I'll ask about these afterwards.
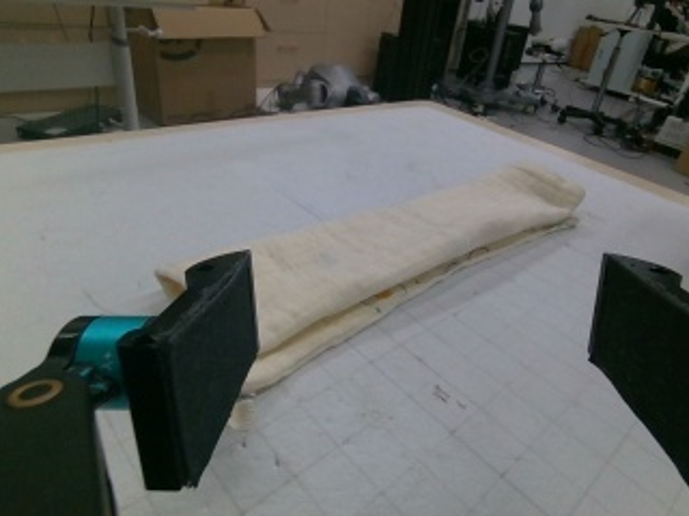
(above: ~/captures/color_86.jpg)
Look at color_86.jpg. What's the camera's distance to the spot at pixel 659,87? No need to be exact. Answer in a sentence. The spot at pixel 659,87 is at a depth of 3.3 m.
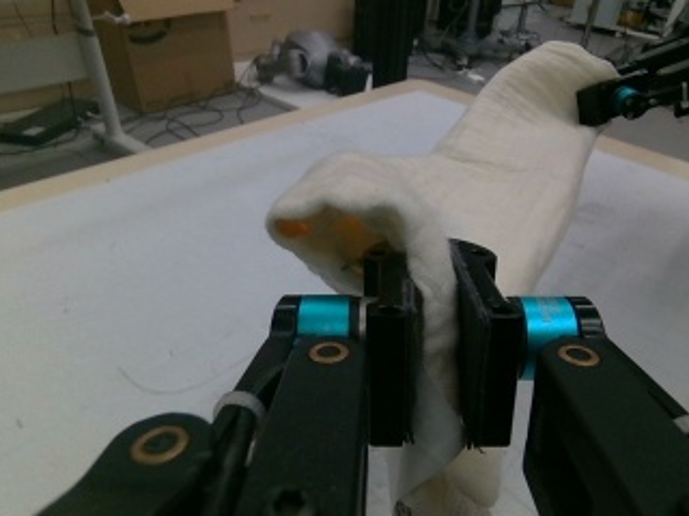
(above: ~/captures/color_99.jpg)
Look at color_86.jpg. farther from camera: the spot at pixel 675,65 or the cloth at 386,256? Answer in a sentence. Given the spot at pixel 675,65 and the cloth at 386,256, the farther one from the lens is the spot at pixel 675,65.
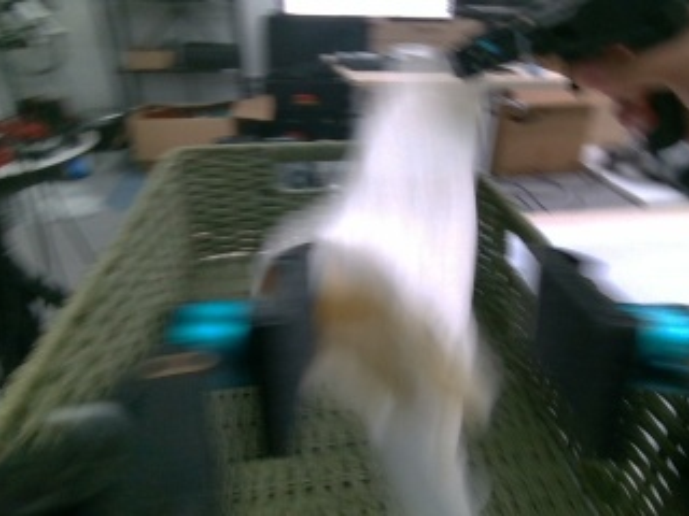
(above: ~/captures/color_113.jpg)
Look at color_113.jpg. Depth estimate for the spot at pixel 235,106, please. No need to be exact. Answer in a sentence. From the lens, the spot at pixel 235,106 is about 2.6 m away.
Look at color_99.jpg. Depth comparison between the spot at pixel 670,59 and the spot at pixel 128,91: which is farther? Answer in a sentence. As for the spot at pixel 670,59 and the spot at pixel 128,91, the farther away is the spot at pixel 128,91.
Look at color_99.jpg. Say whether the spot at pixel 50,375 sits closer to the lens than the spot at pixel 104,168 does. Yes.
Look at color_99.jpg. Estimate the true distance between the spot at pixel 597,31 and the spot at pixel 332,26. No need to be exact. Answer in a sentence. A string stretched from the spot at pixel 597,31 to the spot at pixel 332,26 would measure 2.1 m.
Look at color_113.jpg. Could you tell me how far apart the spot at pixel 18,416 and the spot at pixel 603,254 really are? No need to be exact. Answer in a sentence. Going straight from the spot at pixel 18,416 to the spot at pixel 603,254 covers 0.5 m.
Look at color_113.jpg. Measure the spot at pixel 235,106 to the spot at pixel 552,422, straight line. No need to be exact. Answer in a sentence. A straight line from the spot at pixel 235,106 to the spot at pixel 552,422 would be 2.6 m long.
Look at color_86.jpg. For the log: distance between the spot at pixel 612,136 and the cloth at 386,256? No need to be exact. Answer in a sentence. The estimated distance from the cloth at 386,256 to the spot at pixel 612,136 is 3.5 m.
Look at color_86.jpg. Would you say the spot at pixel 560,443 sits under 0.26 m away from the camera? Yes.
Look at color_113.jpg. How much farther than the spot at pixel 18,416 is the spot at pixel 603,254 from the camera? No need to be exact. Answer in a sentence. Taking the spot at pixel 18,416 as the reference, the spot at pixel 603,254 is farther away by 0.3 m.
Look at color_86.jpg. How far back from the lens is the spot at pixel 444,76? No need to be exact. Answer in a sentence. Relative to the camera, the spot at pixel 444,76 sits at a depth of 3.4 m.
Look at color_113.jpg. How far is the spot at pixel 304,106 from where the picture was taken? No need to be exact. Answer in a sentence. The spot at pixel 304,106 lies at roughly 2.7 m from the camera.
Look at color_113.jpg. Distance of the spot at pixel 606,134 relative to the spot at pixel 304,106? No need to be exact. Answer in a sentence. Measured point to point, the spot at pixel 304,106 and the spot at pixel 606,134 are 1.8 m apart.
